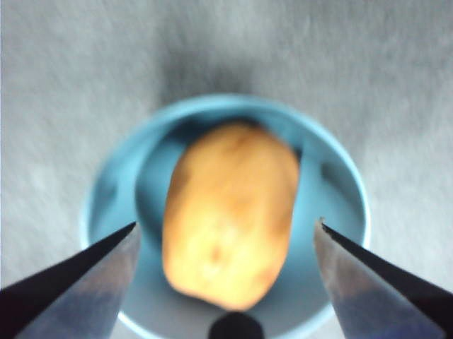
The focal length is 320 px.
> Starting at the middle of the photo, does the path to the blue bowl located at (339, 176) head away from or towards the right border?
towards
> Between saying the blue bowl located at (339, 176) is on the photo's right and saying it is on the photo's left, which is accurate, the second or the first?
the first
